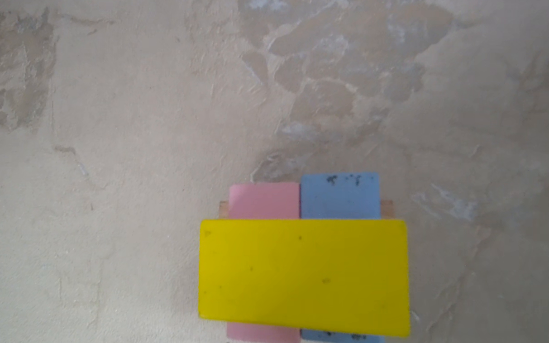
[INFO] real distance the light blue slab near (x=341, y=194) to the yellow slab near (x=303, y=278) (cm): 4.3
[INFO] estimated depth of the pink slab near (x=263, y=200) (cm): 12.6
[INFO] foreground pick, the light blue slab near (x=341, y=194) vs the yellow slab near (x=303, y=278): yellow slab
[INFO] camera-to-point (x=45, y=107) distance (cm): 18.4
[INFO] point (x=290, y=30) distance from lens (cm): 17.3
